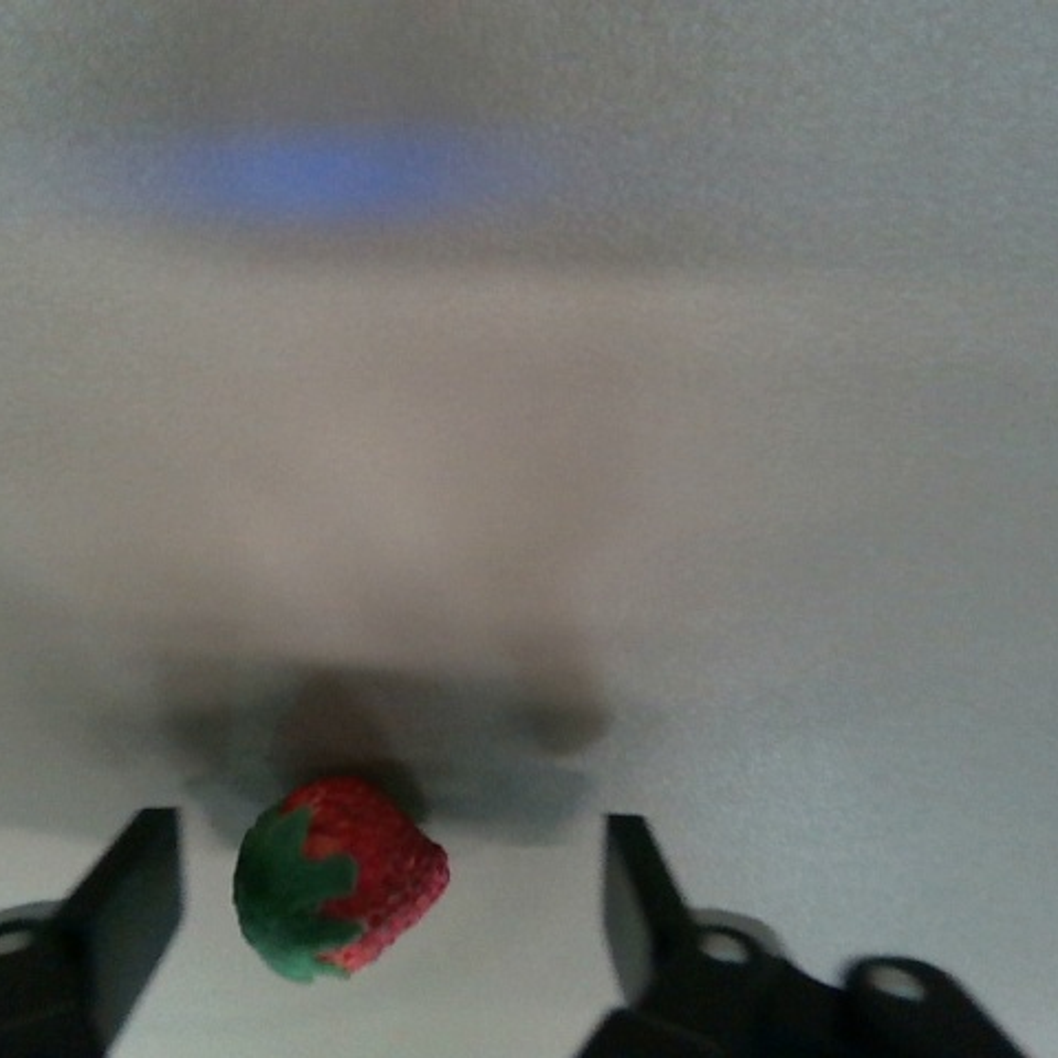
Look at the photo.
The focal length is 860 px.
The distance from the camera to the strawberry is 13 centimetres.
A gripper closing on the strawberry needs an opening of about 3 centimetres.
